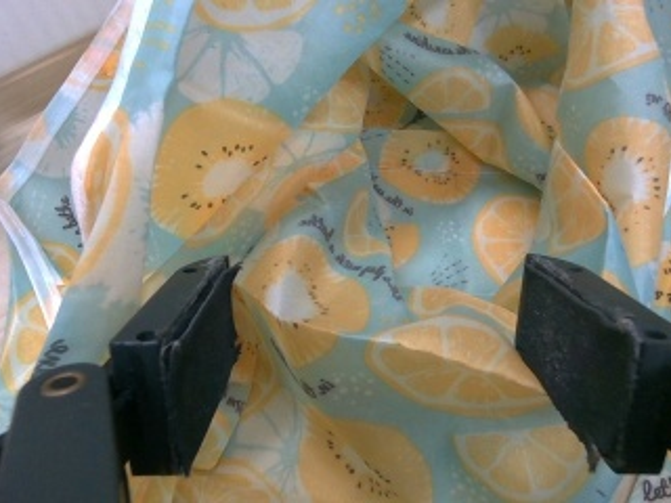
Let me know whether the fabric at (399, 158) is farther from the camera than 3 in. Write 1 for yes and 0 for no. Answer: 1
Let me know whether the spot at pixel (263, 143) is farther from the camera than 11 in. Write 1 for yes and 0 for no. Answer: 0
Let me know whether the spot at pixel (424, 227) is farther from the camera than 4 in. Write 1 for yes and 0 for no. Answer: 1
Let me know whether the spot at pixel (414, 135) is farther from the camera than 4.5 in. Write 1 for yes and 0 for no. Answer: 1
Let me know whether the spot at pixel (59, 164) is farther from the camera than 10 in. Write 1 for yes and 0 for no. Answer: 0
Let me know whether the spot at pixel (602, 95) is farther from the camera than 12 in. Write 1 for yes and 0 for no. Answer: 0
